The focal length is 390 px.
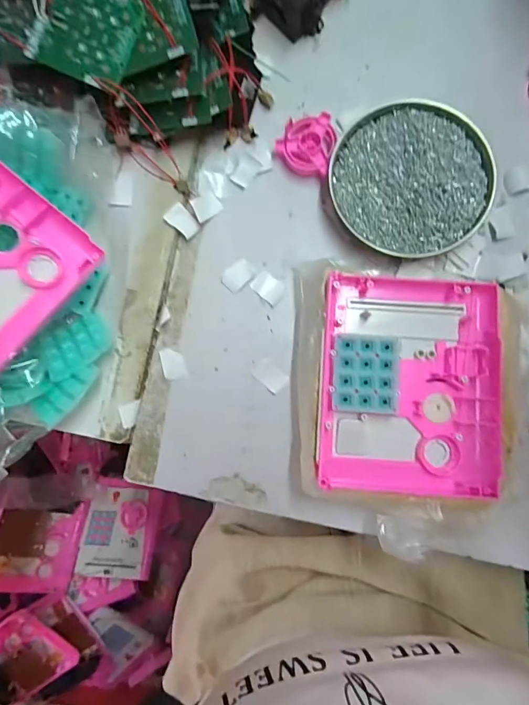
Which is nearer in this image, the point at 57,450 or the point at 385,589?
the point at 385,589

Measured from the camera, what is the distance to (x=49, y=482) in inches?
27.01

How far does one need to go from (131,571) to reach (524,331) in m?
0.671

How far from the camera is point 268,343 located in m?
0.346

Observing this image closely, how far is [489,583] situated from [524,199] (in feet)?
1.198

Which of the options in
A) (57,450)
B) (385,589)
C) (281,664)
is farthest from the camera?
(57,450)

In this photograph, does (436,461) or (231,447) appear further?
(231,447)

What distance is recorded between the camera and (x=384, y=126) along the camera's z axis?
34.5 centimetres

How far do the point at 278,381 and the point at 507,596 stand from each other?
313mm

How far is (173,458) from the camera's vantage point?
33.9 cm

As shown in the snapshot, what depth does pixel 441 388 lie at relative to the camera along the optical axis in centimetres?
30.8

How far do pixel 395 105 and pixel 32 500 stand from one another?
767 millimetres

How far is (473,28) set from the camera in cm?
37.3

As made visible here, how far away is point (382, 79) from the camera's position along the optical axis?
0.366 m

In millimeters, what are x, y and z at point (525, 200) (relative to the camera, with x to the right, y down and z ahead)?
(233, -136, 349)

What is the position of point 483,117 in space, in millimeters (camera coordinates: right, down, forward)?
(203, -218, 362)

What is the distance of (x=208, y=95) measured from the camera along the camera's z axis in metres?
0.327

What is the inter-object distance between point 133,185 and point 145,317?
0.122 m

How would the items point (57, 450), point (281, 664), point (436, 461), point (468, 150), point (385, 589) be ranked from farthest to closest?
point (57, 450) → point (385, 589) → point (468, 150) → point (436, 461) → point (281, 664)

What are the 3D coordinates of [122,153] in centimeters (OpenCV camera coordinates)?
(-13.1, -18.2, 35.8)

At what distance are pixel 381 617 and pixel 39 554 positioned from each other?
1.916 ft

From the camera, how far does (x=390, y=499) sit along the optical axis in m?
0.295

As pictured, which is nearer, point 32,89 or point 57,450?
point 32,89
